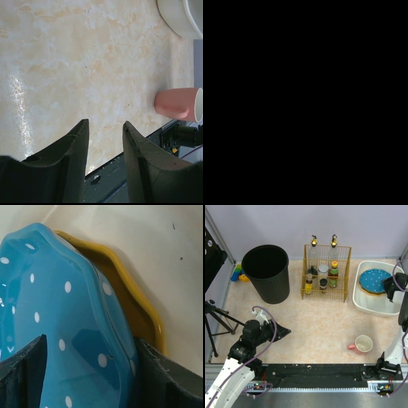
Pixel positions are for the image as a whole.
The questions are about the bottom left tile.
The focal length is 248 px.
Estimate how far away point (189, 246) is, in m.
0.142
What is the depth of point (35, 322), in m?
0.186
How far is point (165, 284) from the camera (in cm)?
15.3
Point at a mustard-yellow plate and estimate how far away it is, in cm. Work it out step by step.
Pixel: (139, 317)
Edges: (83, 240), (168, 352)
Span in pixels = sqrt((168 - 83)**2 + (352 - 240)**2) = 141 px
True span ~ 9.5 cm
Depth = focal length * true span / span in pixels = 248 * 9.5 / 141 = 16.7 cm
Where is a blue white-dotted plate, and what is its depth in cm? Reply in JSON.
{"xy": [48, 317], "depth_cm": 17.3}
